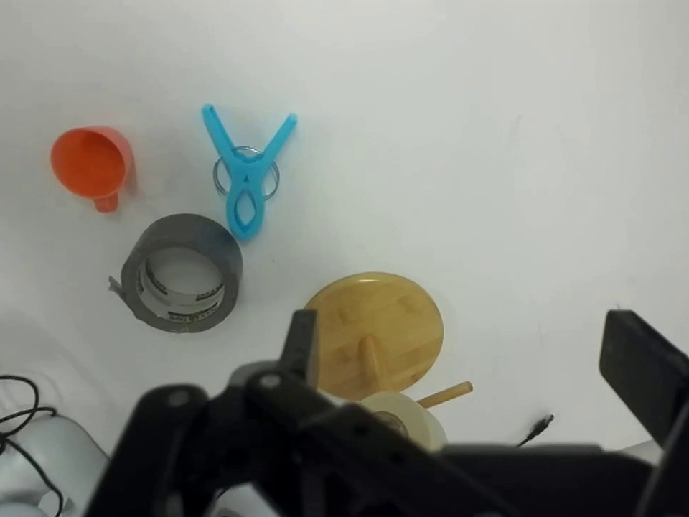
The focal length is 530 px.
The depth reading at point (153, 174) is 48 centimeters.
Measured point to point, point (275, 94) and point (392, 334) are 27 centimeters apart.
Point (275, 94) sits 45 centimeters from the camera.
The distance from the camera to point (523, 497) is 8 centimeters.
